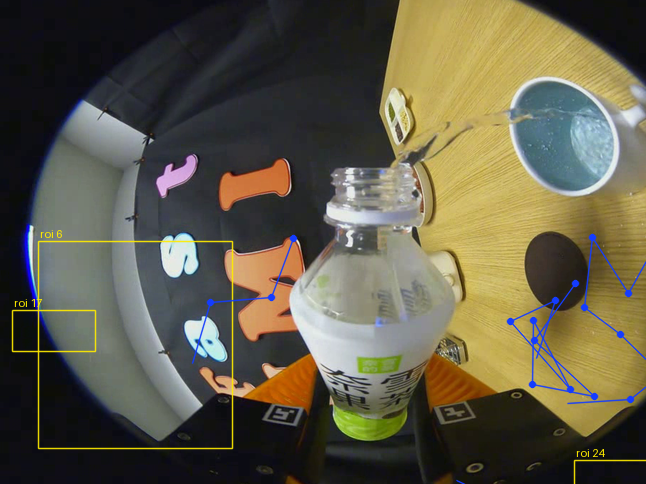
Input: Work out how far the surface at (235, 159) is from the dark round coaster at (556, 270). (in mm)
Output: 1051
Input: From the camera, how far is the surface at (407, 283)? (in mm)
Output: 71
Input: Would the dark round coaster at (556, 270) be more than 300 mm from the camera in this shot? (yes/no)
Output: No.
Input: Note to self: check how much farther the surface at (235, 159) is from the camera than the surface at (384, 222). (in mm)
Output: 810
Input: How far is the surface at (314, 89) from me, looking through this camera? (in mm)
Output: 840
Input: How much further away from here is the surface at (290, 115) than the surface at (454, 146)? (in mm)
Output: 509
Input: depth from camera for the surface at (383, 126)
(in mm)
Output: 763
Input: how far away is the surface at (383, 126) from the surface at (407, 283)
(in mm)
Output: 883
